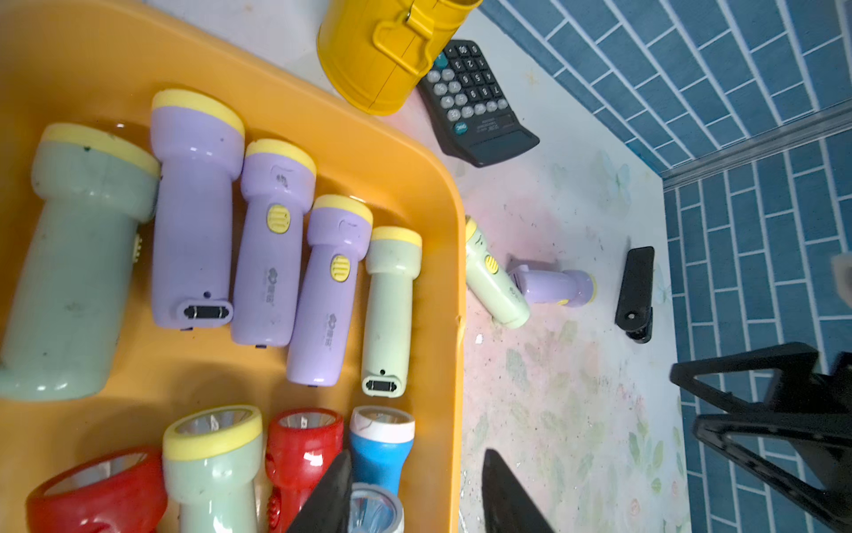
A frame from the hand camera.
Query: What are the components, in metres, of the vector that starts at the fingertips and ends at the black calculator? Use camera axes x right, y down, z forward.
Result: (0.068, -0.200, 0.222)
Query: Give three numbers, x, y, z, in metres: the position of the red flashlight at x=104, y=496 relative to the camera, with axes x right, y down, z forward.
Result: (-0.136, 0.086, 0.129)
